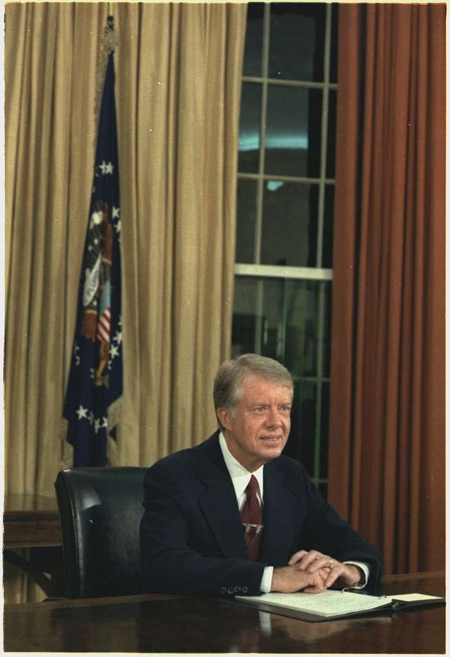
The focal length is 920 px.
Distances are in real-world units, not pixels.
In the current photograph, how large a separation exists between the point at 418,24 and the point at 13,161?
249cm

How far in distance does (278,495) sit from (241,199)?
2947mm

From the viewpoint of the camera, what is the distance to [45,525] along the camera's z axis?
4.09 metres

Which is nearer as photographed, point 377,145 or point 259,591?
point 259,591

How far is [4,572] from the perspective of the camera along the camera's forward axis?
4711 millimetres

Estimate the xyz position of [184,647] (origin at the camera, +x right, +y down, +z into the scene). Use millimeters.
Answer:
(-81, 642, 1854)

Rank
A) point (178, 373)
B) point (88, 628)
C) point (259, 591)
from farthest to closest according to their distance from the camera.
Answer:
1. point (178, 373)
2. point (259, 591)
3. point (88, 628)

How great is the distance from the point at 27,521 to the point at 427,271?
8.91ft

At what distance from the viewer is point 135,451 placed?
16.2 ft

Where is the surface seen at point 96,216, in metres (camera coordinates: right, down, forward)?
(-0.67, -0.59, 4.84)

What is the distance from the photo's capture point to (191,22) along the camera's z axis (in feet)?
16.8

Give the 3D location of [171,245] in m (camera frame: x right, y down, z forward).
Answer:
(-0.30, -0.46, 5.06)

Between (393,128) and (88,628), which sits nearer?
(88,628)

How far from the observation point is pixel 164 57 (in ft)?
16.6

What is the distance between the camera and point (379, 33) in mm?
5352

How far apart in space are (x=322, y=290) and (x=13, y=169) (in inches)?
77.0

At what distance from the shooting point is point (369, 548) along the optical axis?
9.28ft

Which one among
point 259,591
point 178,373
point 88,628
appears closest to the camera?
point 88,628

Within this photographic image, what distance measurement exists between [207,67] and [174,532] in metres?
3.27

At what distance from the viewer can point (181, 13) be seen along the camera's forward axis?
513cm

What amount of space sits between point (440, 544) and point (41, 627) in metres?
3.76

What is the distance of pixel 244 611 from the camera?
7.24 ft

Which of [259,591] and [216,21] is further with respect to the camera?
[216,21]
